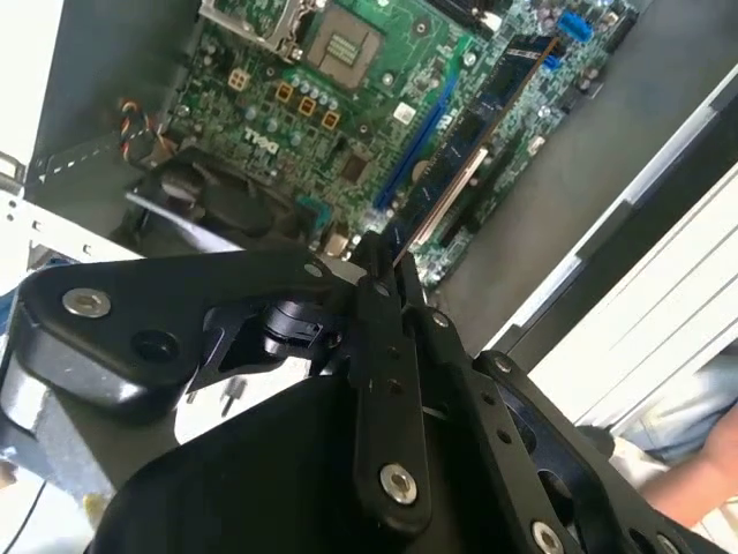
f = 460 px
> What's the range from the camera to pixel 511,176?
~0.349 m
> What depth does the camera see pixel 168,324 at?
~0.075 m
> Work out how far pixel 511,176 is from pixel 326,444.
~0.316 m
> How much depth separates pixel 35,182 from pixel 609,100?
~0.074 m
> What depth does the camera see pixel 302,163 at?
~0.346 m
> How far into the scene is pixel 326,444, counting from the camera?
~0.074 m
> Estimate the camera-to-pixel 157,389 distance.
~0.065 m
